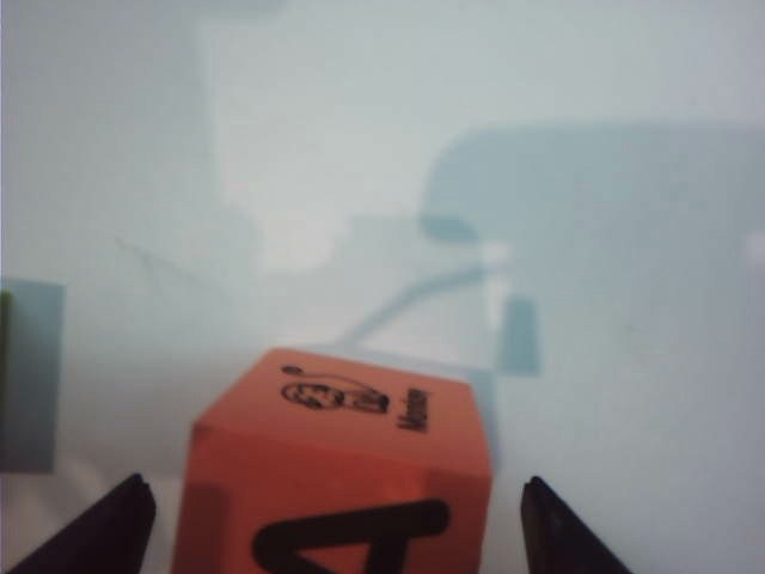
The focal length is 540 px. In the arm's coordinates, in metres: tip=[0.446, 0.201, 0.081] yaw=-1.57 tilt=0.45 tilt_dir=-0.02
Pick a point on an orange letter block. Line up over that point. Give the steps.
Orange letter block: at (341, 480)
Going straight down, the gripper lands at: (338, 496)
Error right in the picture ≈ 0.002 m
Error up in the picture ≈ 0.009 m
Picture right, in the arm's axes = (cos(yaw), sin(yaw)) = (cos(-1.57), sin(-1.57)) = (0.001, -1.000)
Picture up, in the arm's axes = (-sin(yaw), cos(yaw)) = (1.000, 0.001)
Move = error right × picture right + error up × picture up = 0.002 × (0.001, -1.000) + 0.009 × (1.000, 0.001) = (0.009, -0.002) m
Goal = tip + move = (0.446, 0.201) + (0.009, -0.002) = (0.455, 0.199) m
Distance to move = √(0.009² + (-0.002)²) = 0.009 m
Lined up already (within 0.02 m)? 0.009 < 0.02, so yes
